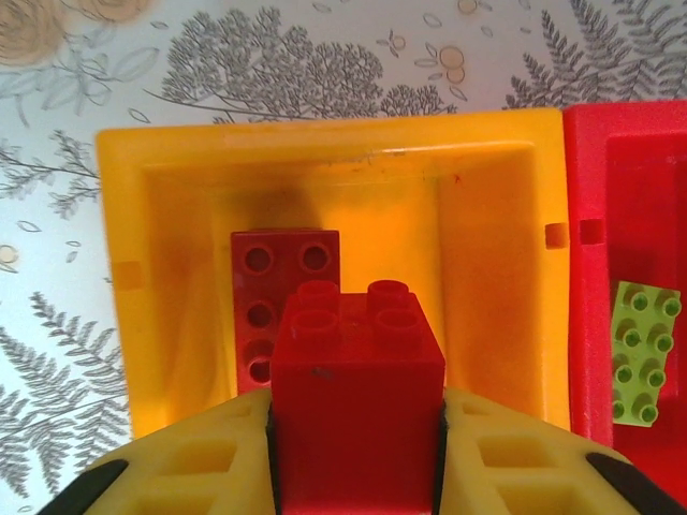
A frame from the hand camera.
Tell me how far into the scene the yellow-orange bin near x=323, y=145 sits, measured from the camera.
Roughly 104 mm.
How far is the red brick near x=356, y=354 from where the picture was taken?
Roughly 73 mm from the viewpoint.
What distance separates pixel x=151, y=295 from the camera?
About 101 mm from the camera.
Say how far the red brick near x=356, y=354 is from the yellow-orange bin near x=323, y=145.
55 mm
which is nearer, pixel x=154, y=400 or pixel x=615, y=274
Looks like pixel x=154, y=400.
